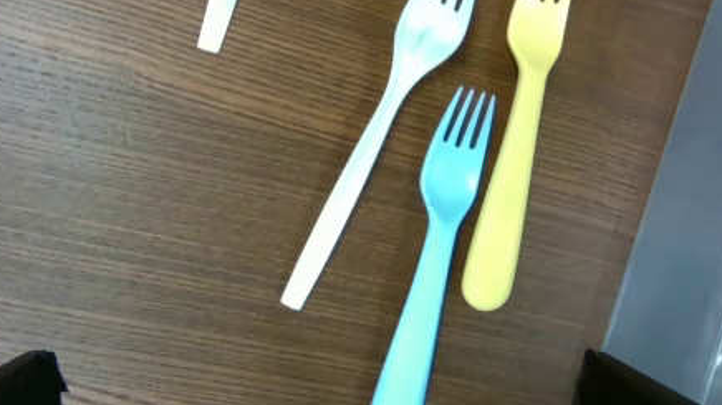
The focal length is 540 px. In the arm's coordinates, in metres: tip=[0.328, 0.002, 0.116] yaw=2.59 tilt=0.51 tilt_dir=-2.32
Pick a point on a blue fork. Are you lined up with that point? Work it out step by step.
Blue fork: pixel (454, 162)
Where the gripper would land: (284, 281)
Error right in the image ≈ 0.071 m
Error up in the image ≈ 0.050 m
Image right, in the arm's axes = (cos(yaw), sin(yaw)) = (cos(2.59), sin(2.59)) = (-0.852, 0.524)
Image up, in the arm's axes = (-sin(yaw), cos(yaw)) = (-0.524, -0.852)
Move = error right × image right + error up × image up = 0.071 × (-0.852, 0.524) + 0.050 × (-0.524, -0.852) = (-0.087, -0.005) m
Goal = tip + move = (0.328, 0.002) + (-0.087, -0.005) = (0.241, -0.003) m
Length of the move = √((-0.087)² + (-0.005)²) = 0.087 m
Lined up (within 0.02 m)? 0.087 ≥ 0.02, so no
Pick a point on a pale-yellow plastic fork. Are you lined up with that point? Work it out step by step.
Pale-yellow plastic fork: pixel (542, 4)
Where the gripper would land: (284, 281)
Error right in the image ≈ 0.111 m
Error up in the image ≈ 0.120 m
Image right, in the arm's axes = (cos(yaw), sin(yaw)) = (cos(2.59), sin(2.59)) = (-0.852, 0.524)
Image up, in the arm's axes = (-sin(yaw), cos(yaw)) = (-0.524, -0.852)
Move = error right × image right + error up × image up = 0.111 × (-0.852, 0.524) + 0.120 × (-0.524, -0.852) = (-0.157, -0.044) m
Goal = tip + move = (0.328, 0.002) + (-0.157, -0.044) = (0.171, -0.042) m
Length of the move = √((-0.157)² + (-0.044)²) = 0.163 m
Lined up (within 0.02 m)? 0.163 ≥ 0.02, so no
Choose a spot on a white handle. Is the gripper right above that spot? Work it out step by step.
White handle: pixel (343, 197)
Where the gripper would land: (284, 281)
Error right in the image ≈ 0.024 m
Error up in the image ≈ 0.035 m
Image right, in the arm's axes = (cos(yaw), sin(yaw)) = (cos(2.59), sin(2.59)) = (-0.852, 0.524)
Image up, in the arm's axes = (-sin(yaw), cos(yaw)) = (-0.524, -0.852)
Move = error right × image right + error up × image up = 0.024 × (-0.852, 0.524) + 0.035 × (-0.524, -0.852) = (-0.039, -0.017) m
Goal = tip + move = (0.328, 0.002) + (-0.039, -0.017) = (0.289, -0.015) m
Length of the move = √((-0.039)² + (-0.017)²) = 0.043 m
Lined up (within 0.02 m)? 0.043 ≥ 0.02, so no
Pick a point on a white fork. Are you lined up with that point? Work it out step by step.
White fork: pixel (436, 19)
Where the gripper would land: (284, 281)
Error right in the image ≈ 0.060 m
Error up in the image ≈ 0.109 m
Image right, in the arm's axes = (cos(yaw), sin(yaw)) = (cos(2.59), sin(2.59)) = (-0.852, 0.524)
Image up, in the arm's axes = (-sin(yaw), cos(yaw)) = (-0.524, -0.852)
Move = error right × image right + error up × image up = 0.060 × (-0.852, 0.524) + 0.109 × (-0.524, -0.852) = (-0.108, -0.061) m
Goal = tip + move = (0.328, 0.002) + (-0.108, -0.061) = (0.220, -0.059) m
Length of the move = √((-0.108)² + (-0.061)²) = 0.124 m
Lined up (within 0.02 m)? 0.124 ≥ 0.02, so no
